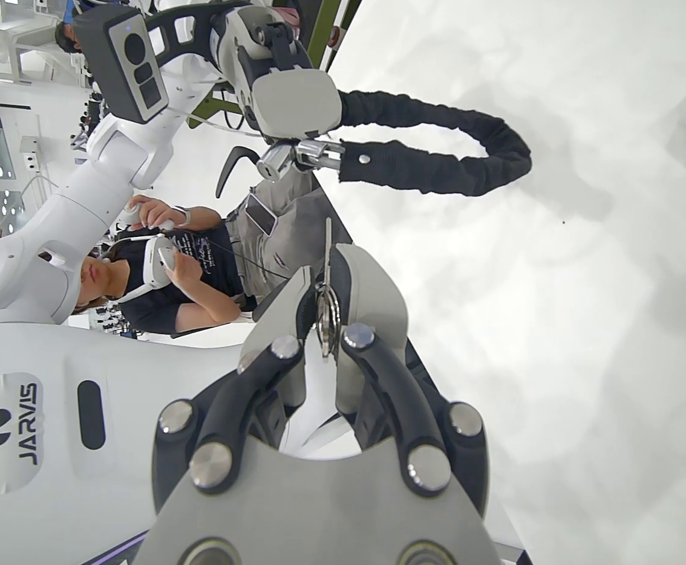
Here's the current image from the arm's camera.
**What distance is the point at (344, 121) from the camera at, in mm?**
211mm

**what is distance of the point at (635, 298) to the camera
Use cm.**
26.8cm

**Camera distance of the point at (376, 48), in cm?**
46.1cm

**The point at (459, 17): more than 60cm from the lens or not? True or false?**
False

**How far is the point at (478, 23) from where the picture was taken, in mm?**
337mm

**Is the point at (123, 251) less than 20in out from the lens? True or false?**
False

